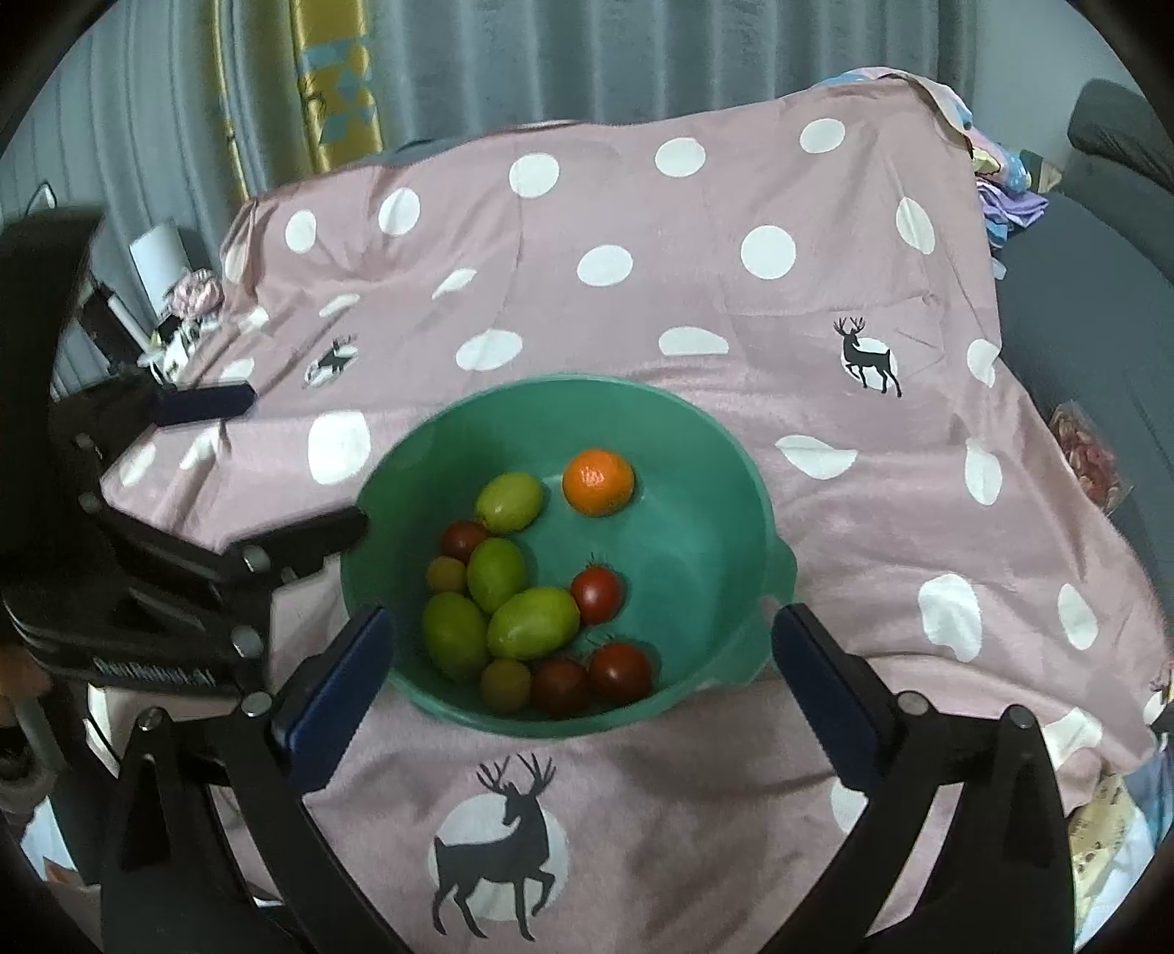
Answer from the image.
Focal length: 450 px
Order the green bowl and the orange by distance to the camera: which is closest?
I'd say the green bowl.
How far is the pink dotted cloth from where the picture was taken?
Looks like 466 millimetres.
What's the grasp width for the orange?
Looks like 46 millimetres.
